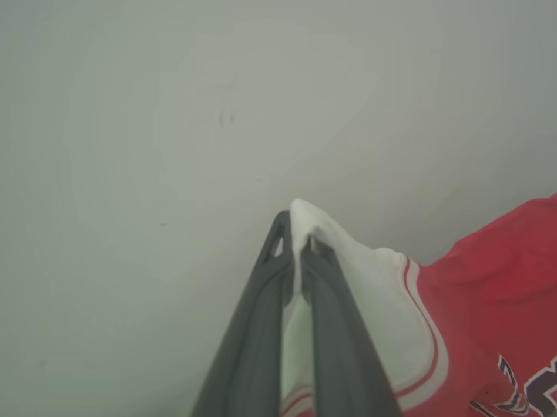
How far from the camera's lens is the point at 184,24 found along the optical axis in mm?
273

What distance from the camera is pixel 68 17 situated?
10.09 inches

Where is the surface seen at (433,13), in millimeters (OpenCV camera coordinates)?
(175, -223, 297)

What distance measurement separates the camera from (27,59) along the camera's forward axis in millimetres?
266

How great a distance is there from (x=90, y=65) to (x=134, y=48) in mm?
43

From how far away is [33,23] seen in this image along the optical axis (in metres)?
0.255

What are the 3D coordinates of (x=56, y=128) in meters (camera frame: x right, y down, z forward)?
(-0.236, -0.086, 0.320)

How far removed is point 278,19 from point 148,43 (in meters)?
0.128

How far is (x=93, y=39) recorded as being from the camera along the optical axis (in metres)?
0.267

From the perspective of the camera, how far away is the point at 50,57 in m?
0.268

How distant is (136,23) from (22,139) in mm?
178

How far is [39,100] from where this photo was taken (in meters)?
0.289

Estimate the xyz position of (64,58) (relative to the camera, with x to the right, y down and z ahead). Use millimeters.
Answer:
(-196, -138, 270)

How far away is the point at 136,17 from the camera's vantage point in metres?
0.264

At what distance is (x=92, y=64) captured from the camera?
277 mm
